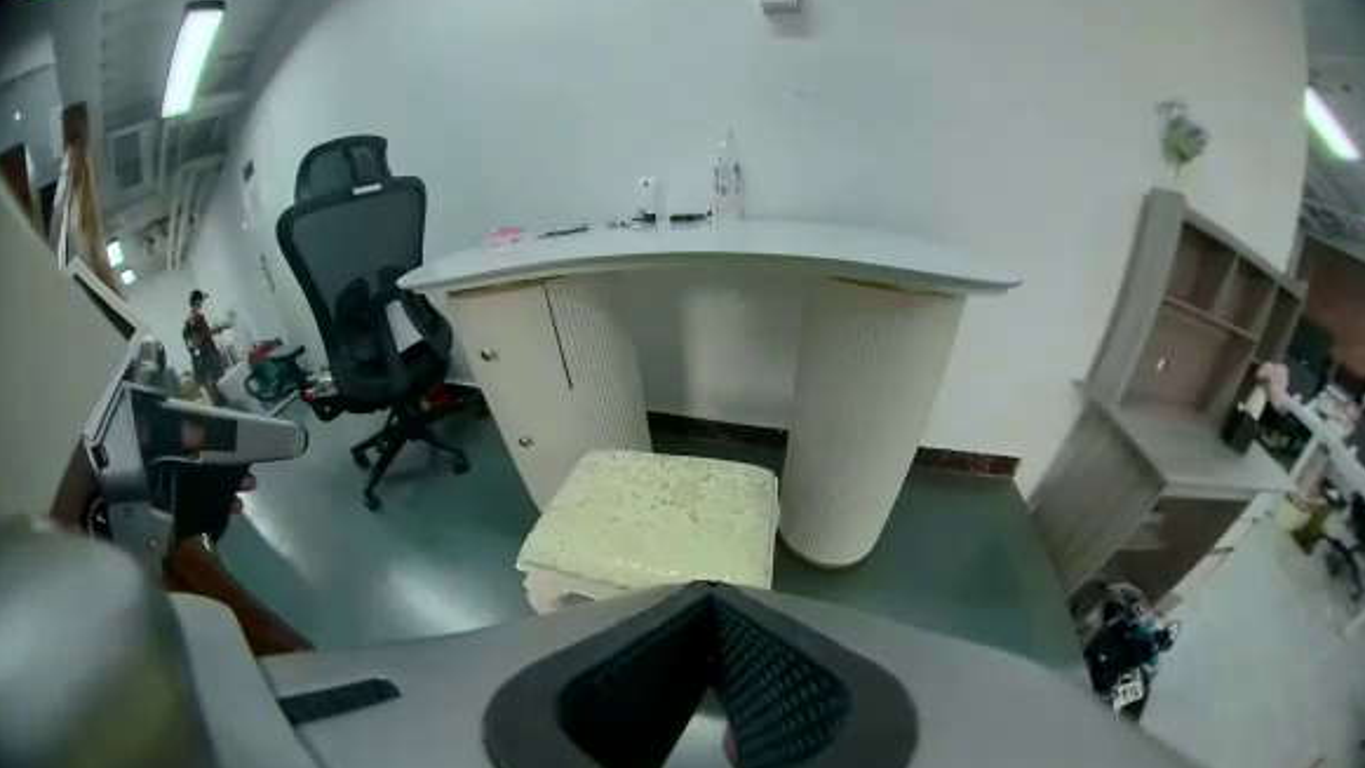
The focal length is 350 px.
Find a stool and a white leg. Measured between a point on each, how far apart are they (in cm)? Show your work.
Stool: pixel (630, 522), depth ≈ 47.3 cm
White leg: pixel (877, 346), depth ≈ 51.8 cm
Difference across the image ≈ 45.1 cm
Depth difference = 51.8 - 47.3 = 4.5 cm
Total distance = sqrt(difference across the image^2 + depth difference^2) = sqrt(45.1^2 + 4.5^2) = 45.3 cm
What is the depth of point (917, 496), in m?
1.058
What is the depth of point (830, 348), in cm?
57.7
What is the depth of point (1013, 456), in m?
1.042
